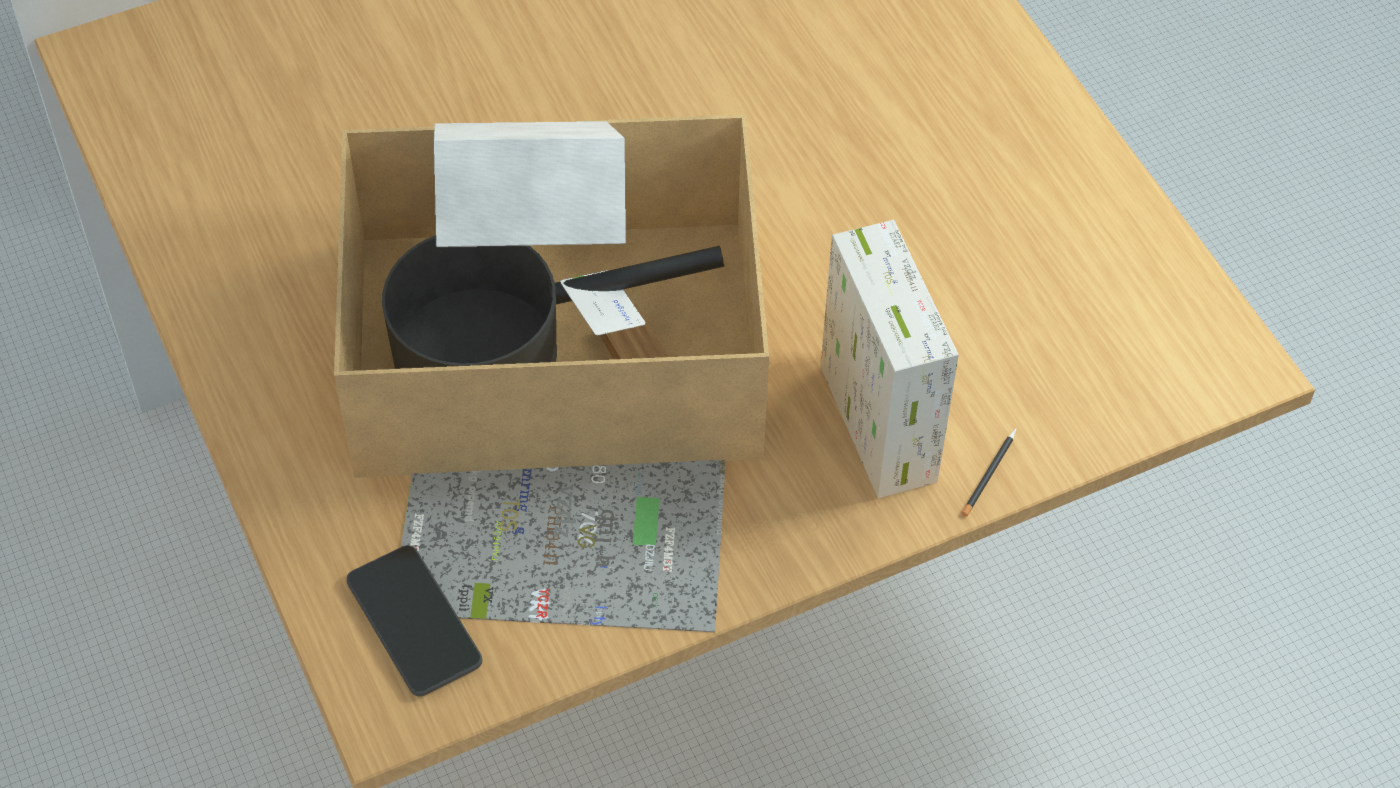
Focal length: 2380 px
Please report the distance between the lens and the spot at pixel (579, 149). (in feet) 7.0
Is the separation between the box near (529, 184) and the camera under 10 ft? yes
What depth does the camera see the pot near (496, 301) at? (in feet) 8.0
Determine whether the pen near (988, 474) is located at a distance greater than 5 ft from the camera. yes
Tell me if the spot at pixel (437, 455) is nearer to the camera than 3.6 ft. no
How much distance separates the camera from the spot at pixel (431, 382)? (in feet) 7.2
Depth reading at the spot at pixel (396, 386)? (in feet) 7.2
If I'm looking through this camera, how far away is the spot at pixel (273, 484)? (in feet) 7.6
